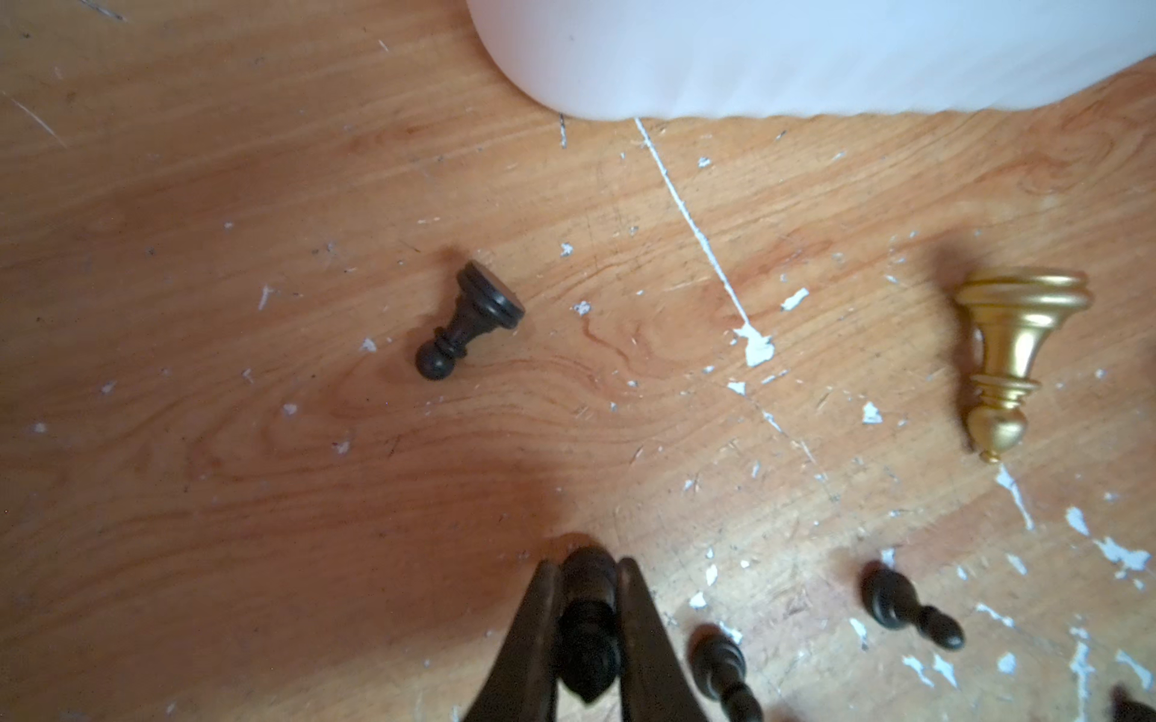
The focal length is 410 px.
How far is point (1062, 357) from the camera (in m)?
0.142
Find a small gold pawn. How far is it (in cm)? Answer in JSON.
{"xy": [1021, 302], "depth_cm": 11.8}
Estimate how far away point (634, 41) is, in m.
0.093
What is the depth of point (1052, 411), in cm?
13.9
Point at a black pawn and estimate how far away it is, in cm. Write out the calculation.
Pixel: (487, 309)
Edge pixels: (418, 368), (502, 283)
Apparent size = sqrt((502 - 418)^2 + (368 - 283)^2) = 120 px
Physical size: about 3.4 cm
Distance from the camera = focal length * physical size / apparent size = 410 * 3.4 / 120 = 11.6 cm
